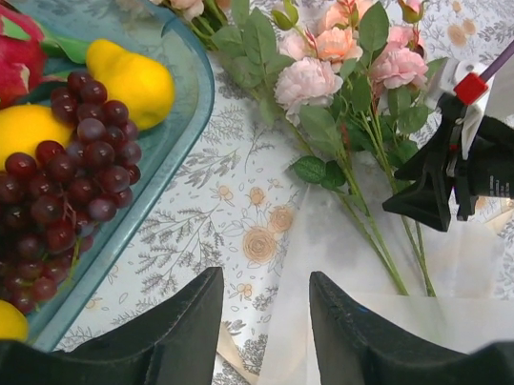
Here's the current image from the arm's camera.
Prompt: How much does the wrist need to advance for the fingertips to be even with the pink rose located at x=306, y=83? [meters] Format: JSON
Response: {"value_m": 0.280}

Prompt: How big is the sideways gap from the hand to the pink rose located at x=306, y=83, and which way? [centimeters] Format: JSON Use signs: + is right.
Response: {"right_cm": 3.9}

